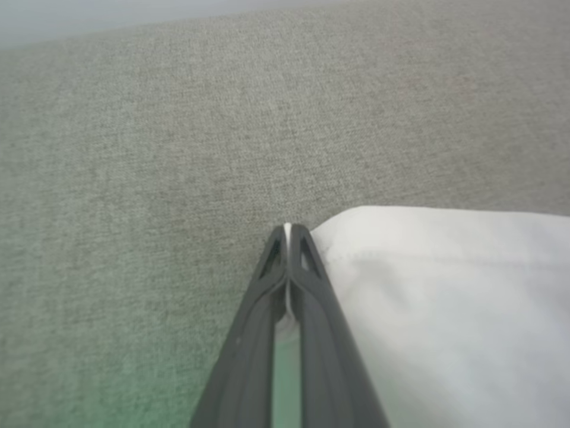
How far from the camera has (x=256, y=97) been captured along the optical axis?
11.1cm

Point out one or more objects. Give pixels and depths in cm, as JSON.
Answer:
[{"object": "white sleeve", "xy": [468, 297], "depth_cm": 8.8}]

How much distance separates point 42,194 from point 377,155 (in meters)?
0.12

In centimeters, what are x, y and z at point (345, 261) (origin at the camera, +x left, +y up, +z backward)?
(-2.0, -1.5, -9.1)

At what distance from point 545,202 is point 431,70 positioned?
0.228 ft

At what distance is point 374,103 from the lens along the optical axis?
0.11m

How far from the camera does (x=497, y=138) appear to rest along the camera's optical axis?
0.11 m

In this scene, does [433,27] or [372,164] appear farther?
[433,27]

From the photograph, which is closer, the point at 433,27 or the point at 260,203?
the point at 260,203

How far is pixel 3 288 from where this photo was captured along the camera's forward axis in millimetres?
80

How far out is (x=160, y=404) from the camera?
2.84 inches

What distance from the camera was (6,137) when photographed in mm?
99

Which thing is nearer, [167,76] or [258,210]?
[258,210]

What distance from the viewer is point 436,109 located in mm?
114

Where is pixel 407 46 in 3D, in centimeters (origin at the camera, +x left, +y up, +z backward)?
(-5.5, 7.5, -12.9)

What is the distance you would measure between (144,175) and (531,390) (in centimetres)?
13.8

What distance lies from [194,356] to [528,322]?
103mm

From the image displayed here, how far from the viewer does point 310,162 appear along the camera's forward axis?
0.10 metres
